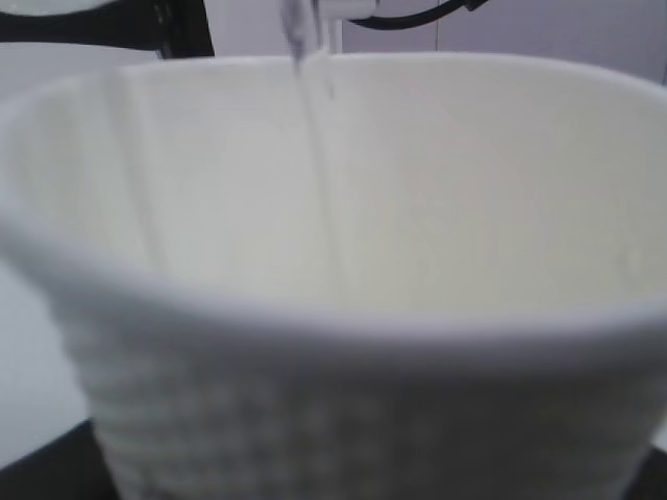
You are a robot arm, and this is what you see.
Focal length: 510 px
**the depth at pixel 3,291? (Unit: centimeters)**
46.0 centimeters

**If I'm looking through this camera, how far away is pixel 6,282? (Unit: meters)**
0.472 meters

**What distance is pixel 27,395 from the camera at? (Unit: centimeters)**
34.8 centimeters

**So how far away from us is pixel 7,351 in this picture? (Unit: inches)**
15.3 inches

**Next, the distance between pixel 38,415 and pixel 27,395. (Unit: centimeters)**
2.4 centimeters

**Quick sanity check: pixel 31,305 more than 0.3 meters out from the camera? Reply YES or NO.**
YES

